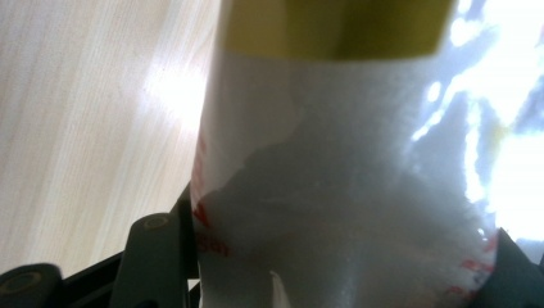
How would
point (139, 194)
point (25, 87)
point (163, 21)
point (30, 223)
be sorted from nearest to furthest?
1. point (25, 87)
2. point (30, 223)
3. point (163, 21)
4. point (139, 194)

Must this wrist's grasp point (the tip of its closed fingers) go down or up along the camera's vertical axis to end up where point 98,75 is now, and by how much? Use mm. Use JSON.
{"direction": "up", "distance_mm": 55}

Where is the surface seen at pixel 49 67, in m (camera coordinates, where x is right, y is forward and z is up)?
(-0.112, 0.140, 0.044)

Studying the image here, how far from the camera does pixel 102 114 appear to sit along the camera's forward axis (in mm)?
182

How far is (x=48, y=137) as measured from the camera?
0.15 m

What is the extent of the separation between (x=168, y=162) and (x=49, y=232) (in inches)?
4.89

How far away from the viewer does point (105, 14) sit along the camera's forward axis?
0.16 meters

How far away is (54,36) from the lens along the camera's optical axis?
13.8 centimetres

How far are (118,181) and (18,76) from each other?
0.350ft

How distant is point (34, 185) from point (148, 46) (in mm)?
116

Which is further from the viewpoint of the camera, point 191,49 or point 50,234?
point 191,49

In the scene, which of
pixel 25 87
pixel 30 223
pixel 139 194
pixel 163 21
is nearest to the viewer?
pixel 25 87

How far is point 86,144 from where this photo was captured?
0.18m

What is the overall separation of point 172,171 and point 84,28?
0.17 m

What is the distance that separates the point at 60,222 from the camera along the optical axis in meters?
0.18

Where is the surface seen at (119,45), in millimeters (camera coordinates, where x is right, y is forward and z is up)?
(-97, 178, 70)

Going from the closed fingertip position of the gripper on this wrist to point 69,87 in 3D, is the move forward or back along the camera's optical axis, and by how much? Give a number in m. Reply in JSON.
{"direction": "forward", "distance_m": 0.042}

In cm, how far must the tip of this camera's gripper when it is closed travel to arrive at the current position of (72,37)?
13.8

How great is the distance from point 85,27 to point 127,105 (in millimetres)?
61

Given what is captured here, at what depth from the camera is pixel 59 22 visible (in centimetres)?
13.8

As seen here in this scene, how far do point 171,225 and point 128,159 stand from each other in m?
0.18

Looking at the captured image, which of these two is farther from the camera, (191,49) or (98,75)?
(191,49)

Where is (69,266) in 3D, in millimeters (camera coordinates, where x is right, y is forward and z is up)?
(-143, 196, -80)

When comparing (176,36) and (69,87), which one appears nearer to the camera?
(69,87)

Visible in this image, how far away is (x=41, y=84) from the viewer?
139mm

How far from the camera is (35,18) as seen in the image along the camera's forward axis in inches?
5.02

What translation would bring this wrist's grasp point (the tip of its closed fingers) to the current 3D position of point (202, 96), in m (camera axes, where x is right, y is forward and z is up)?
(-0.085, 0.196, 0.070)
